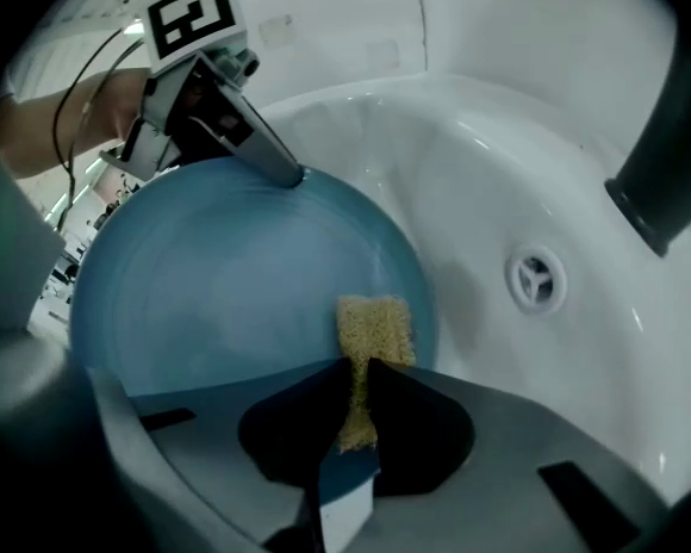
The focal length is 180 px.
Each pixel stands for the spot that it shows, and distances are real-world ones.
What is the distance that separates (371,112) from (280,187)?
0.467 feet

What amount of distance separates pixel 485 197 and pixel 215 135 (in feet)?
0.572

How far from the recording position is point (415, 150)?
123 mm

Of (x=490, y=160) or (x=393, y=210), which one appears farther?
(x=393, y=210)

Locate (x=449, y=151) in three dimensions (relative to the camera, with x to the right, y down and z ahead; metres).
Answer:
(0.063, -0.077, 0.086)

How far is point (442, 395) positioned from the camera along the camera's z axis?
0.058 metres

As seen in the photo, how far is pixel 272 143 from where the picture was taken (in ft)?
0.374

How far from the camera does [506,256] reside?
60mm

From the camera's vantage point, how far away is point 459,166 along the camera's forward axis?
81 mm

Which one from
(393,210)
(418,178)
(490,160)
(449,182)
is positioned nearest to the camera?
(490,160)

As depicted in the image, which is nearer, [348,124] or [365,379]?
[365,379]

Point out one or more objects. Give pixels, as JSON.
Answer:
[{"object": "round drain", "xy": [535, 279]}]

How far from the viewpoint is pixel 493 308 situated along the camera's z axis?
7.0cm

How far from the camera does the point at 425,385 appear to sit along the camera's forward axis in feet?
0.218

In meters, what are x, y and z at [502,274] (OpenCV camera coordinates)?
(0.069, 0.000, 0.063)

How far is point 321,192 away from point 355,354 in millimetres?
142

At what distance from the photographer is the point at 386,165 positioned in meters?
0.185

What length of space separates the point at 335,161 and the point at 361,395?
25.5cm
